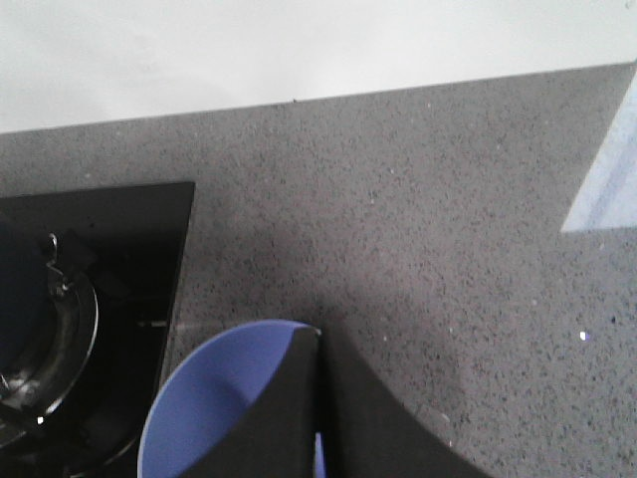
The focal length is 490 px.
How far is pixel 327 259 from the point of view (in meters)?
0.434

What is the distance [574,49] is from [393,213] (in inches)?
10.76

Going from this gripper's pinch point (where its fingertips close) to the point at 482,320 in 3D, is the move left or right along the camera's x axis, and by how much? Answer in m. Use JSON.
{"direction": "right", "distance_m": 0.125}

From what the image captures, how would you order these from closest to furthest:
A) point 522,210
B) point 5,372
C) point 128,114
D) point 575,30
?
point 5,372
point 522,210
point 575,30
point 128,114

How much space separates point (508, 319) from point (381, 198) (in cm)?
15.5

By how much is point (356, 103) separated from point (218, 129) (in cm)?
15.6

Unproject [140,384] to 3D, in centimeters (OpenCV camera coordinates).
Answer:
(-14.4, 12.4, 39.0)

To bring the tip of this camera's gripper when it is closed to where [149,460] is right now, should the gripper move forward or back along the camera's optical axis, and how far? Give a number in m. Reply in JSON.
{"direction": "forward", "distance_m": 0.177}

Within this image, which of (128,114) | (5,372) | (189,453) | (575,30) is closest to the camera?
(189,453)

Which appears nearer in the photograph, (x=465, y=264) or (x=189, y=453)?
(x=189, y=453)

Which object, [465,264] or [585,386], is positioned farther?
[465,264]

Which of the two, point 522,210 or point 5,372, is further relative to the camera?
point 522,210

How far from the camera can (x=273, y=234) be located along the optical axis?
456 millimetres

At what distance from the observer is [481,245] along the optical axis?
420mm

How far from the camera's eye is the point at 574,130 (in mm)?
474

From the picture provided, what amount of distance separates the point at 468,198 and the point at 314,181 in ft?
0.487

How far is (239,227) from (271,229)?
3.2 cm

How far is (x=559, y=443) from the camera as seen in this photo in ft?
1.080

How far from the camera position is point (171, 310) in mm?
422

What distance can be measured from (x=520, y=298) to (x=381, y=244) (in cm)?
12.1

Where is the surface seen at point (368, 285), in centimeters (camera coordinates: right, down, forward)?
(3.9, 4.8, 41.4)

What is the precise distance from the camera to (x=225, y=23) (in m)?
0.480

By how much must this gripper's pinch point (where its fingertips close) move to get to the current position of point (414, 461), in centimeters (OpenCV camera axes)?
(1.1, -0.2, -5.4)

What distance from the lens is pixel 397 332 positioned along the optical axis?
15.26 inches

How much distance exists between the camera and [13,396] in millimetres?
378

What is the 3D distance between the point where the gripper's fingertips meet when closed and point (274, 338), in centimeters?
22.2

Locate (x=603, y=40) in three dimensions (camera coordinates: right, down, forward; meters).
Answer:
(0.292, -0.196, 0.510)
